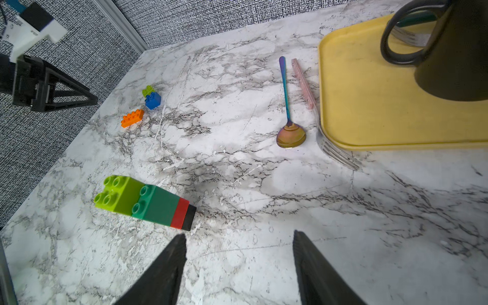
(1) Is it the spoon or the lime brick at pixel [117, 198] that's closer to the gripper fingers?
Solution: lime brick
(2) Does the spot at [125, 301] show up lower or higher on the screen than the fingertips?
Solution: lower
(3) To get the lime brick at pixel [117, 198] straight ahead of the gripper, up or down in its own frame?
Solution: down
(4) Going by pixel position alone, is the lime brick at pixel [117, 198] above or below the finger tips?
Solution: above
